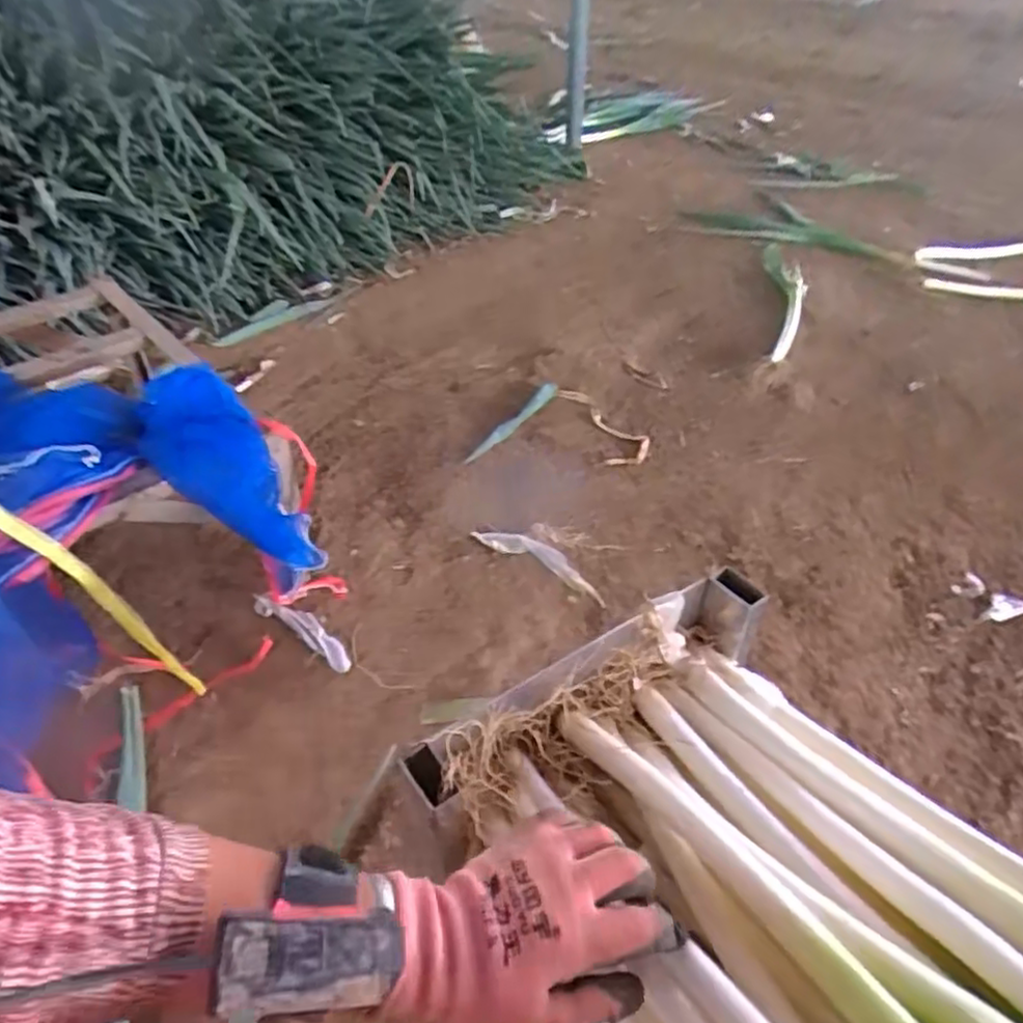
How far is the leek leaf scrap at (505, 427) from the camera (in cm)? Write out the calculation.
Edge pixels: (467, 463), (556, 384)
True size ≈ 21.6 cm
Size in the image = sqrt((556 - 467)^2 + (463 - 384)^2) = 119 px
Focal length ≈ 710 px
Depth = focal length * true size / size in the image = 710 * 21.6 / 119 = 128.9 cm
